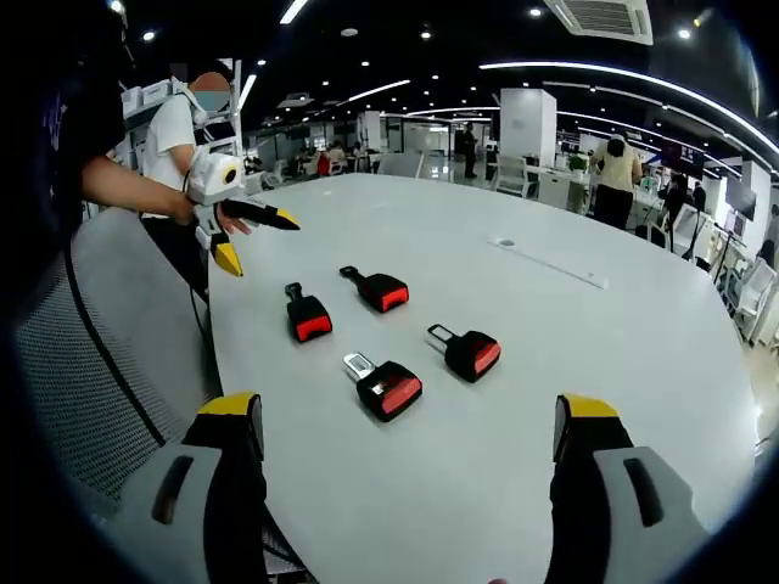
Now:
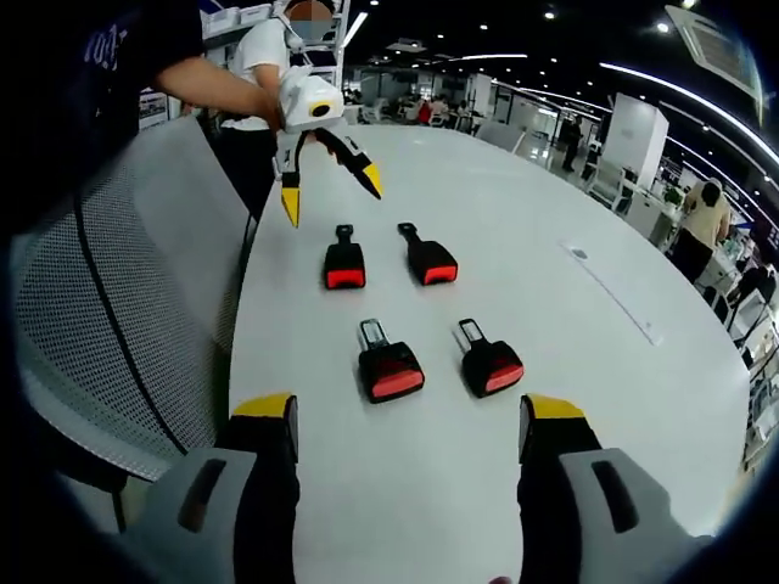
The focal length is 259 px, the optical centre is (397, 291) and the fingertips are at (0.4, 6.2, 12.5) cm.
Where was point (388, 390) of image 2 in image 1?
[395, 403]
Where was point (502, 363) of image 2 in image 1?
[478, 347]
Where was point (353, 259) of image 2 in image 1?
[314, 309]
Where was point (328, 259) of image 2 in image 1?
[291, 315]
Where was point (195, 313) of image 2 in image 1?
[173, 402]
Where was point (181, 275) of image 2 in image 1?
[150, 361]
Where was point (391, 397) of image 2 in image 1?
[400, 409]
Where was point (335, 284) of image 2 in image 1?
[306, 335]
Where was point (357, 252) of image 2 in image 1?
[314, 302]
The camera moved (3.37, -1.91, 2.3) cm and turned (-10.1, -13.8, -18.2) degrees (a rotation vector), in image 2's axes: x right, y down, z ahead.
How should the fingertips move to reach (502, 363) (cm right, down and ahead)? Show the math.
Same point in image 1: (478, 347)
Lens distortion: too large to triangulate
Depth by eye ≈ 22.2 cm
Right of the camera ≈ 9.7 cm
Down from the camera ≈ 6.7 cm
Offset = (right, down, depth) - fingertips = (9.7, 6.7, 22.2) - (0.4, 6.2, 12.5) = (9.3, 0.5, 9.7) cm
Is that point where the fingertips would close? no
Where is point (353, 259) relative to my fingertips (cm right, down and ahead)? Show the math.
Same point in image 1: (314, 309)
Lens distortion: too large to triangulate
Depth by eye ≈ 31.7 cm
Right of the camera = (x - centre x) × depth / focal length = (353 - 397) × 31.7 / 259 = -5.4 cm
Down from the camera = (y - centre y) × depth / focal length = (259 - 291) × 31.7 / 259 = -3.9 cm
Offset = (right, down, depth) - fingertips = (-5.4, -3.9, 31.7) - (0.4, 6.2, 12.5) = (-5.8, -10.1, 19.2) cm
Is that point where the fingertips would close? no
